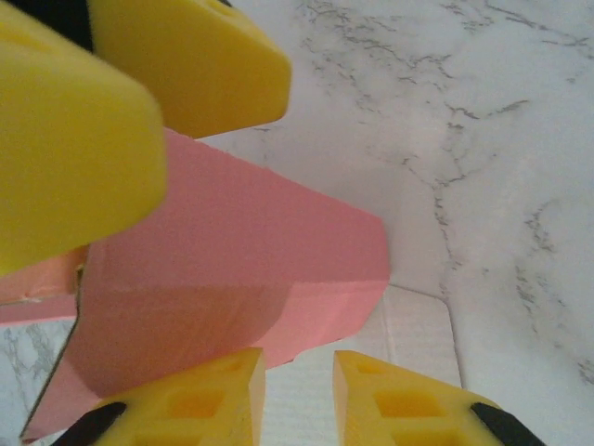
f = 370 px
- How much farther into the scene does the spot at pixel (291,17) lie than the spot at pixel (416,318)? Report lengths in millimeters.
- 66 mm
- How much farther into the scene does the spot at pixel (488,215) lie than the spot at pixel (225,22)? Report lengths in millimeters.
- 56 mm
- How much farther into the scene does the spot at pixel (247,147) lie than the spot at pixel (313,351)? Report lengths in millimeters.
- 45 mm
